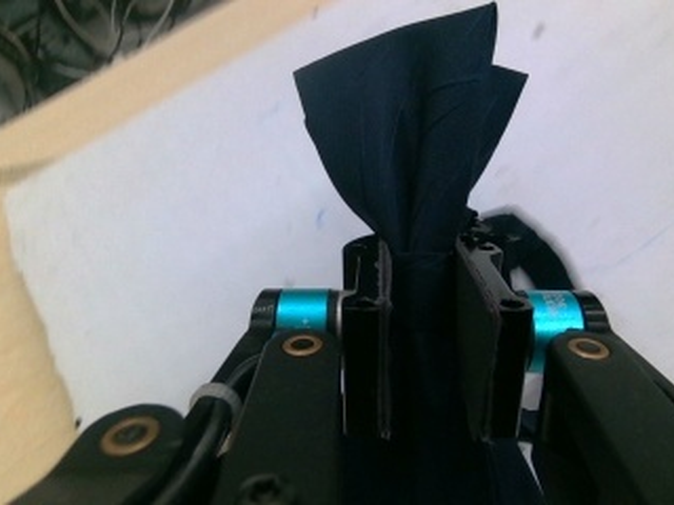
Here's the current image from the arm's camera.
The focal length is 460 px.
Please tell me the depth of the spot at pixel column 47, row 234 as seen from the camera. (in cm) Digits only. -> 23.4
Tell me whether the spot at pixel column 601, row 91 is closer to the camera than the spot at pixel column 226, row 120. Reply YES or NO. -> YES
Let me know the depth of the spot at pixel column 424, row 283. (in cm) Digits only. -> 8.4
What's the range from the camera to the spot at pixel column 123, row 270, in cm? Digits only. -> 21.7
How far off is the spot at pixel column 504, row 373 from whoever took this picture, in cm? Digits only. -> 7.2
Please determine how far apart the spot at pixel column 424, row 283 and the spot at pixel column 47, row 234 are. (in cm) Digits only. -> 21.8
is the spot at pixel column 213, row 152 closer than 18 centimeters to the camera
Reply YES or NO. -> NO
